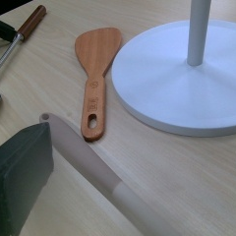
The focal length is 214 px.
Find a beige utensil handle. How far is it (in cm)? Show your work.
Location: (96, 169)
Edges: (97, 188), (113, 171)
Apparent size = √((113 - 97)² + (188 - 171)²) = 23 px
Physical size ≈ 1.9 cm
Distance from the camera = focal length × physical size / apparent size = 214 × 1.9 / 23 = 17.7 cm
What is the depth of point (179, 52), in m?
0.272
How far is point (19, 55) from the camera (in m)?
0.350
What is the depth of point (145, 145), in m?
0.202
